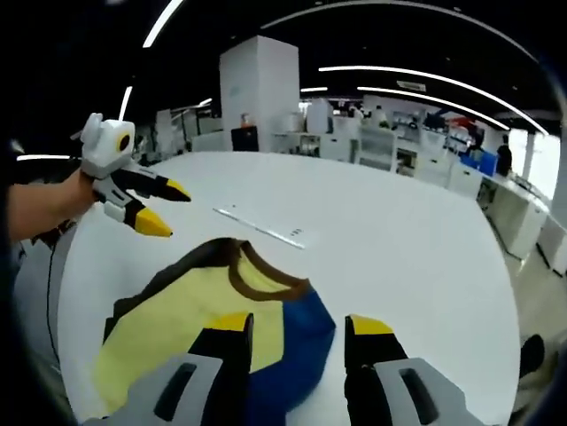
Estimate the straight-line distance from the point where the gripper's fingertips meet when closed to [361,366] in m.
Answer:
0.074

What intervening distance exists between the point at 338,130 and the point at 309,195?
1.919 m

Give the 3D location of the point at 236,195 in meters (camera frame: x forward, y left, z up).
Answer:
(0.522, 0.164, 0.091)

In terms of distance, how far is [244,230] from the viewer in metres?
0.371

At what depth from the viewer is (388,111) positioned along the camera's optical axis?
14.908 ft

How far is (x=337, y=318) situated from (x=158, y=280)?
0.811ft

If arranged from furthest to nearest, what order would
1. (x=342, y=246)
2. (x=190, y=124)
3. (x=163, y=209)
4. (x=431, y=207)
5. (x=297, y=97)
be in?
1. (x=190, y=124)
2. (x=297, y=97)
3. (x=163, y=209)
4. (x=431, y=207)
5. (x=342, y=246)

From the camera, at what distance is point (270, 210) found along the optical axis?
17.18 inches

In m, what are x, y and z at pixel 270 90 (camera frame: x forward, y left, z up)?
(2.294, 0.337, 2.063)

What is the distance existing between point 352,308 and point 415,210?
0.356m

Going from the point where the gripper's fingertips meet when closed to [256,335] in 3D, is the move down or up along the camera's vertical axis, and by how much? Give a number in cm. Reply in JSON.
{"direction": "down", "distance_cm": 6.7}

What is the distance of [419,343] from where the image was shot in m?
0.153

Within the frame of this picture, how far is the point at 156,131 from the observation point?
3916mm

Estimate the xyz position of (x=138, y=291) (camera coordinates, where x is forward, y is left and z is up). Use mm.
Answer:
(225, 262, -109)

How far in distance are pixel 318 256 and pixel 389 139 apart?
1895 millimetres

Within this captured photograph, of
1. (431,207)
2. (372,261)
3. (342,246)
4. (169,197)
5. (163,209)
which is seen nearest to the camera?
(169,197)

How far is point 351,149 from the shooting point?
76.52 inches

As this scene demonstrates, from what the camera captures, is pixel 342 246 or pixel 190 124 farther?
pixel 190 124

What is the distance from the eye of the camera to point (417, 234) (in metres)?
0.334

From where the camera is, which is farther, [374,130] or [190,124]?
[190,124]

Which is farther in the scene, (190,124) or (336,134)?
(190,124)

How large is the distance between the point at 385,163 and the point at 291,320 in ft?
6.591

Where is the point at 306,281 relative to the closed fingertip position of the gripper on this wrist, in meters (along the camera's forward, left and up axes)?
(0.120, -0.007, -0.019)

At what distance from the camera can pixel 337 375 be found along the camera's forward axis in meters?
0.142

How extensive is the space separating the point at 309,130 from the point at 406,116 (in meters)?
4.505

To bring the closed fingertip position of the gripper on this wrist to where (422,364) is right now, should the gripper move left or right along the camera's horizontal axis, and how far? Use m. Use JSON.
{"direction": "right", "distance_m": 0.038}

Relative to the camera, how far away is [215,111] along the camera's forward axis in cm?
289.3
